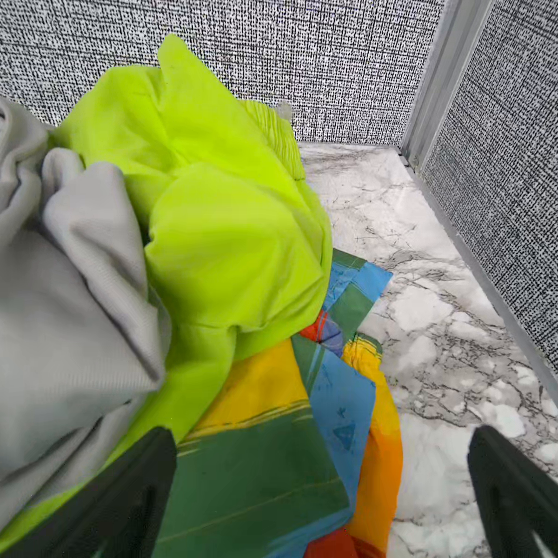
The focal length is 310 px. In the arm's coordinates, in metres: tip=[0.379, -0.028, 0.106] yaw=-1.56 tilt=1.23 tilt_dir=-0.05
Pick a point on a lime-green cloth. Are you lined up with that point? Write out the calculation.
Lime-green cloth: pixel (232, 217)
Where the gripper would land if lowered vertically: (295, 497)
Error right in the picture ≈ -0.040 m
Error up in the picture ≈ 0.083 m
Picture right, in the arm's axes = (cos(yaw), sin(yaw)) = (cos(-1.56), sin(-1.56)) = (0.011, -1.000)
Picture up, in the arm's axes = (-sin(yaw), cos(yaw)) = (1.000, 0.011)
Move = error right × picture right + error up × picture up = -0.040 × (0.011, -1.000) + 0.083 × (1.000, 0.011) = (0.083, 0.041) m
New position = tip + move = (0.379, -0.028) + (0.083, 0.041) = (0.462, 0.013) m
Length of the move = √(0.083² + 0.041²) = 0.093 m
Lined up (within 0.02 m)? 0.093 ≥ 0.02, so no
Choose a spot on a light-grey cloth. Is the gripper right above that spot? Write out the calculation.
Light-grey cloth: pixel (27, 320)
Where the gripper would land if lowered vertically: (295, 497)
Error right in the picture ≈ -0.092 m
Error up in the picture ≈ 0.028 m
Picture right, in the arm's axes = (cos(yaw), sin(yaw)) = (cos(-1.56), sin(-1.56)) = (0.011, -1.000)
Picture up, in the arm's axes = (-sin(yaw), cos(yaw)) = (1.000, 0.011)
Move = error right × picture right + error up × picture up = -0.092 × (0.011, -1.000) + 0.028 × (1.000, 0.011) = (0.027, 0.092) m
New position = tip + move = (0.379, -0.028) + (0.027, 0.092) = (0.406, 0.064) m
Length of the move = √(0.027² + 0.092²) = 0.096 m
Lined up (within 0.02 m)? 0.096 ≥ 0.02, so no
